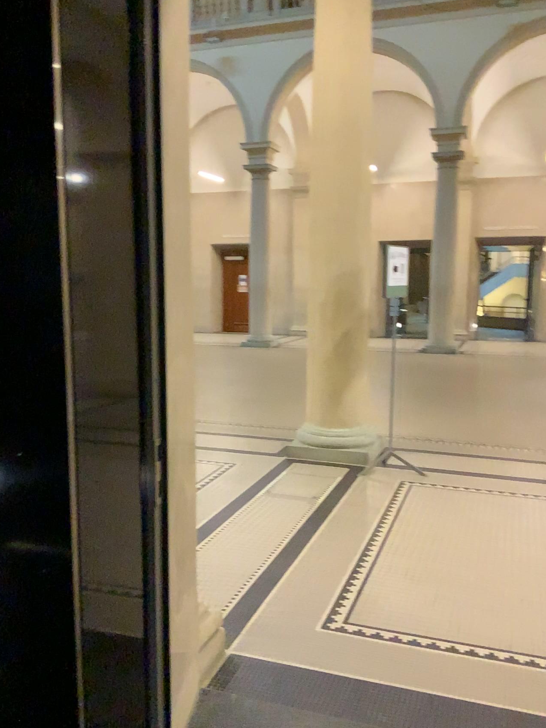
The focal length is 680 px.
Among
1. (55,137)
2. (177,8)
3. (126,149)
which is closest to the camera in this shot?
(55,137)

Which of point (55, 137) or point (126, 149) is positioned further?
point (126, 149)

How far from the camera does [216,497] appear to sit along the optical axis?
4.84 meters

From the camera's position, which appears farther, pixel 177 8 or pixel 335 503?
pixel 335 503

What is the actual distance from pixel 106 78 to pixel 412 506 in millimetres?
3688

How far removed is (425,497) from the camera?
4.85m

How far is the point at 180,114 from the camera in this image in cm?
218

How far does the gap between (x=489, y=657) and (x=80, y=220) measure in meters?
2.36

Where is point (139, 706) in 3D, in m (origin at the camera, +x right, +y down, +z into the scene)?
(-0.38, 0.97, 1.93)

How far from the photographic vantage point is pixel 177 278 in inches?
87.7

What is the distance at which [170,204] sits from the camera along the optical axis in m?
2.17

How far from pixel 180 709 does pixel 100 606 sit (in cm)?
81

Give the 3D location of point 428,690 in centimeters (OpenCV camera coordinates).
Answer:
(58, 122, 256)

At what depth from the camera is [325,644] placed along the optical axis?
2893mm

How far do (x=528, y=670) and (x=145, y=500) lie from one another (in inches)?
70.8

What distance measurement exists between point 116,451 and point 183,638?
94 cm

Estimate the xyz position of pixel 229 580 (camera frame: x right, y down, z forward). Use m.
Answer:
(-0.22, 1.11, 3.48)

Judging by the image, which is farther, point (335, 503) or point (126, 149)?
point (335, 503)

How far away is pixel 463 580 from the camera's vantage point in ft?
11.5

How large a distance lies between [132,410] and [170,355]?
0.50m

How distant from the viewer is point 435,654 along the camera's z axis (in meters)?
2.80

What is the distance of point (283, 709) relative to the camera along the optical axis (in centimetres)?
245

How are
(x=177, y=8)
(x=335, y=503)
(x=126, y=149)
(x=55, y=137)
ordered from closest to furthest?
(x=55, y=137) → (x=126, y=149) → (x=177, y=8) → (x=335, y=503)
